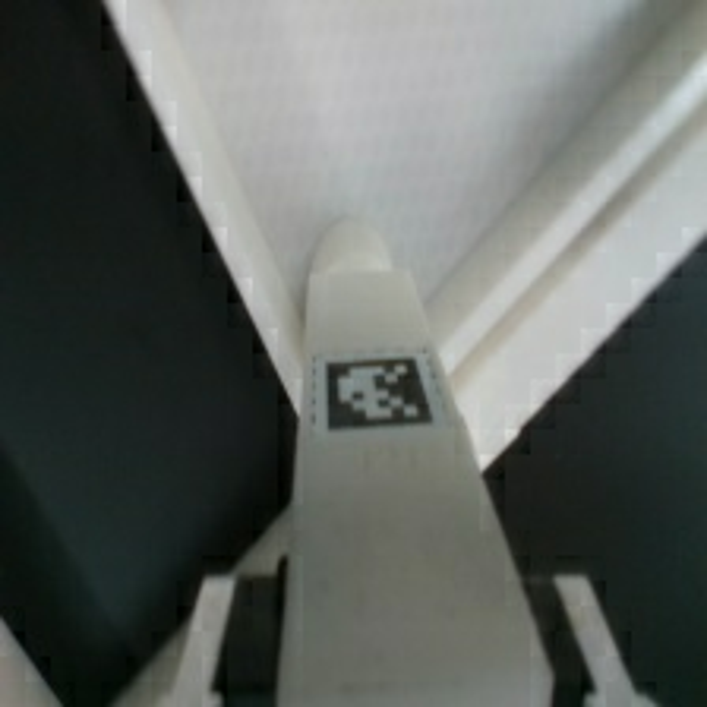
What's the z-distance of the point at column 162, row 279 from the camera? 18.5 centimetres
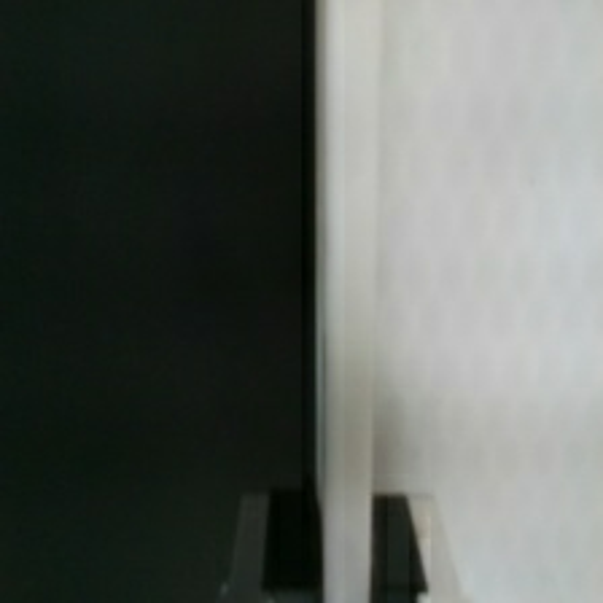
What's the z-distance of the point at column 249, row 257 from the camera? 11.0 centimetres
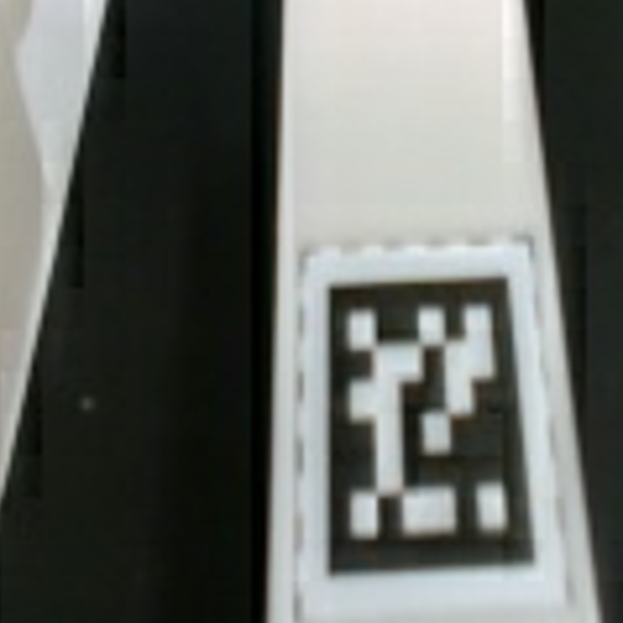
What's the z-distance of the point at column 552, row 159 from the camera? 13.3 centimetres
